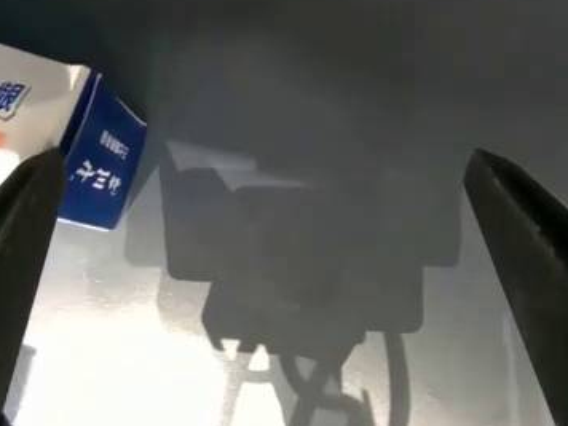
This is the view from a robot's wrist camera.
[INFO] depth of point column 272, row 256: 18.7 cm.
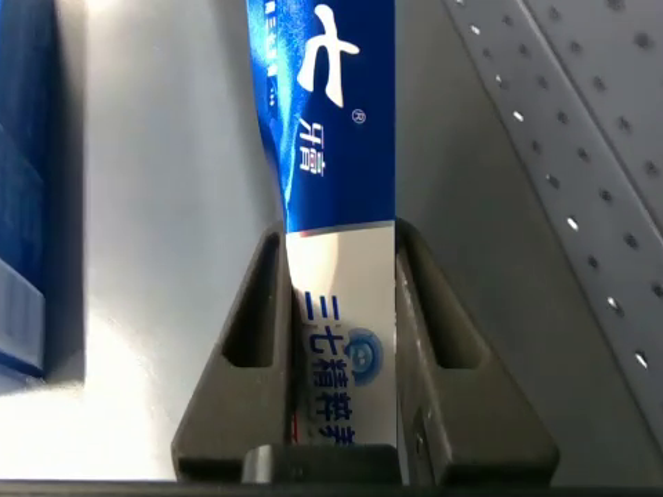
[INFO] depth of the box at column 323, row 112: 10.6 cm.
